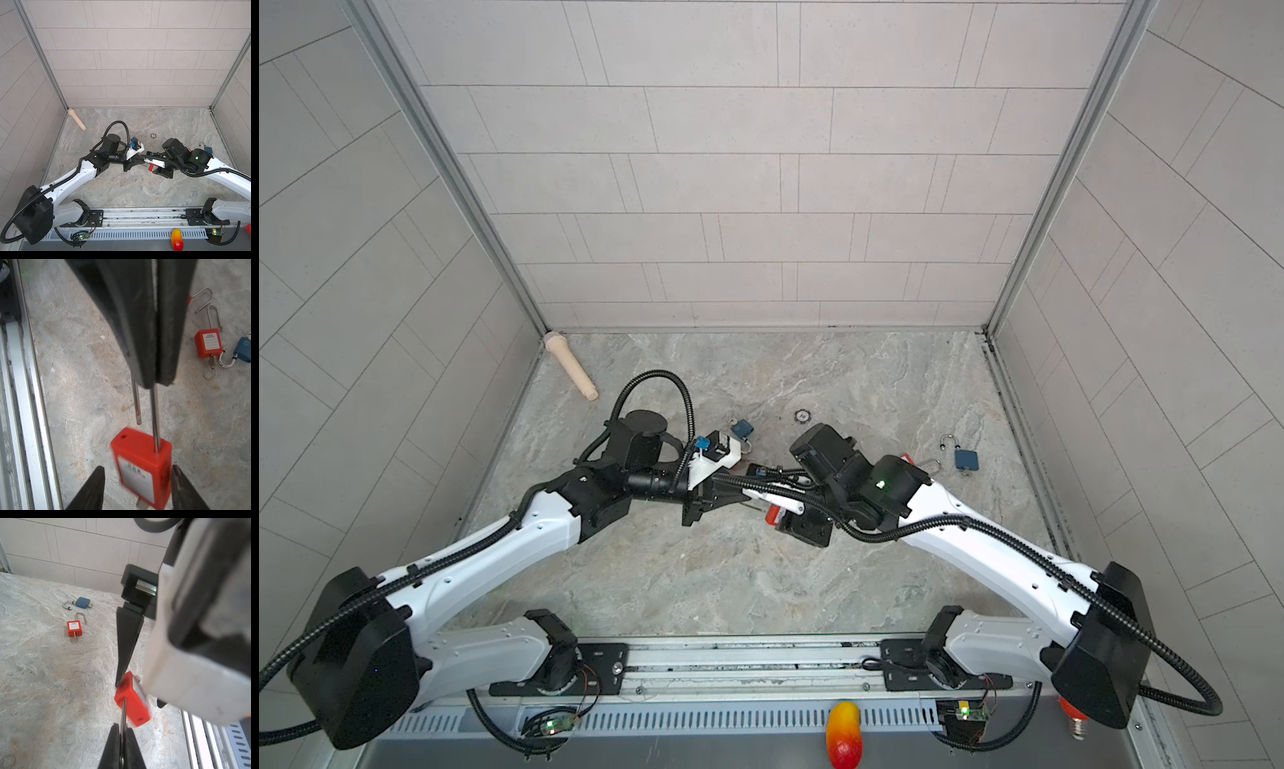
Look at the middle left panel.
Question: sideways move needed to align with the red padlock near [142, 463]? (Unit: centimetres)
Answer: Right: 0.6 cm.

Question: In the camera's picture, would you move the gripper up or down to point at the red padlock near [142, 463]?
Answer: Up.

